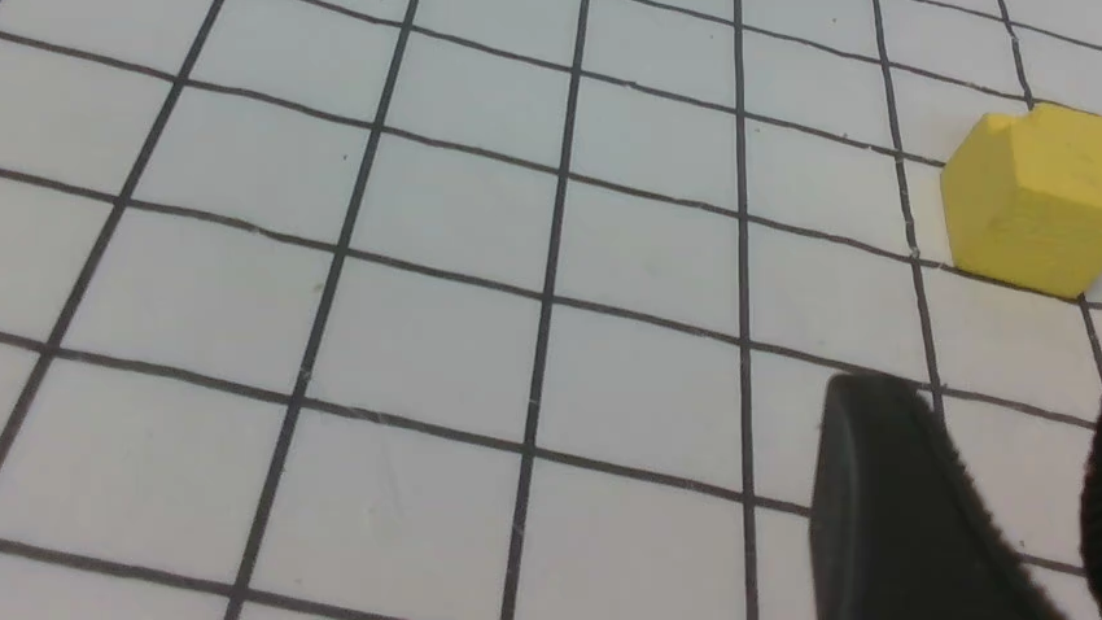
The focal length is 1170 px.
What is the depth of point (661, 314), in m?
0.27
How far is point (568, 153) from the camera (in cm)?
29.6
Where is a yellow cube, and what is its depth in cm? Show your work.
Position in the image: (1039, 199)
Endpoints: (1020, 286), (1067, 108)
Apparent size = √((1067 − 1020)² + (286 − 108)²) = 184 px
Actual size ≈ 4.8 cm
Depth = focal length × actual size ÷ apparent size = 1170 × 4.8 ÷ 184 = 30.5 cm
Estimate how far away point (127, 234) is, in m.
0.25
